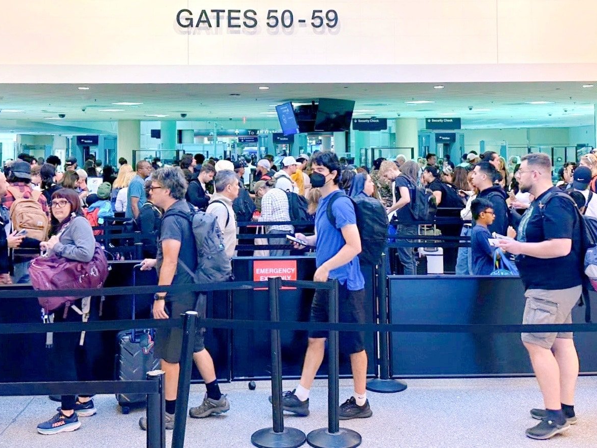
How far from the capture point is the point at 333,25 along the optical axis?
1703 cm

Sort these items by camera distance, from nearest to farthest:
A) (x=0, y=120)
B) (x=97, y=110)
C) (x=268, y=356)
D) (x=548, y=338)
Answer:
1. (x=548, y=338)
2. (x=268, y=356)
3. (x=97, y=110)
4. (x=0, y=120)

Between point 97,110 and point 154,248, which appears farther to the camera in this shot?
point 97,110

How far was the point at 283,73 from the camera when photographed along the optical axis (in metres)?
16.6

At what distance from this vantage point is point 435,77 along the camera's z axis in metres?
16.9

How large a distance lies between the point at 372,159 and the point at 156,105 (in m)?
9.53

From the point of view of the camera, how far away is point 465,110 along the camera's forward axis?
2900 cm

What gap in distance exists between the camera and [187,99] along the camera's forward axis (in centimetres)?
2170

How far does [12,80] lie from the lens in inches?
643

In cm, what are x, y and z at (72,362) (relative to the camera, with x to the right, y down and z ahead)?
(-171, 105, 553)

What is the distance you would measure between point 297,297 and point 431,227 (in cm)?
702

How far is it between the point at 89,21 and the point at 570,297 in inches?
560

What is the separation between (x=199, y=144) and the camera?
3750 cm

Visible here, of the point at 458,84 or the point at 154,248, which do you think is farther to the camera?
the point at 458,84

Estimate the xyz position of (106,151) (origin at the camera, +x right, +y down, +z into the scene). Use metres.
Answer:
(-12.49, -4.73, 47.37)

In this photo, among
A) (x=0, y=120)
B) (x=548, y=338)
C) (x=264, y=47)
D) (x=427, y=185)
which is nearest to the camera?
(x=548, y=338)

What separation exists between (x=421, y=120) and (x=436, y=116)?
4.18 m

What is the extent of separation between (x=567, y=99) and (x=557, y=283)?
20490 millimetres

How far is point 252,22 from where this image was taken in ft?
55.5

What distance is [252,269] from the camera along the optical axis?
6652mm

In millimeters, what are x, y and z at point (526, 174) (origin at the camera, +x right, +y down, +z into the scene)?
(1605, -345, 5130)

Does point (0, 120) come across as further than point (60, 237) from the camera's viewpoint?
Yes

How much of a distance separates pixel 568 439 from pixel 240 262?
3102 millimetres
